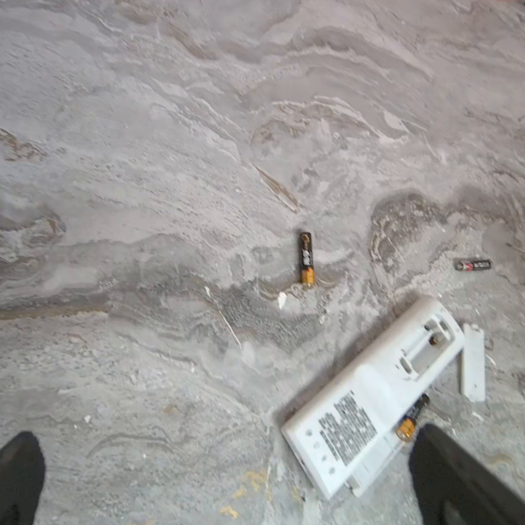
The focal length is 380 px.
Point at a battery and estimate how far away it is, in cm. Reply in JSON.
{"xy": [305, 234], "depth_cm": 32.2}
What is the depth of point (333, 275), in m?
0.327
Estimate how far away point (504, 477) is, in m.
0.314
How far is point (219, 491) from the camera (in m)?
0.242
